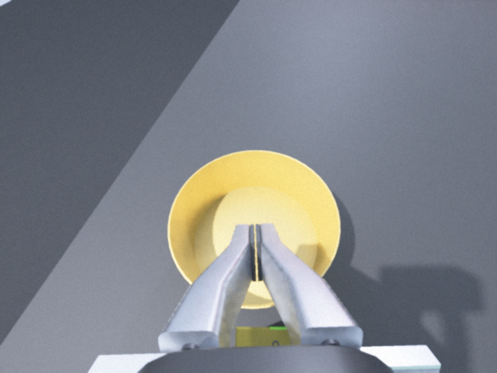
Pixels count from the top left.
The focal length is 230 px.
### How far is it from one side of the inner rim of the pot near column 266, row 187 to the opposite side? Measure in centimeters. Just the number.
13

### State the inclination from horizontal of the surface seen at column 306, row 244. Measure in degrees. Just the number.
0

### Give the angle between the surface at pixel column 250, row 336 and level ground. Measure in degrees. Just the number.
0

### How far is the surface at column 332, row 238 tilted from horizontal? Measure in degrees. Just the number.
82

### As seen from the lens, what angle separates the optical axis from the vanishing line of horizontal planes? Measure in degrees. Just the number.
56

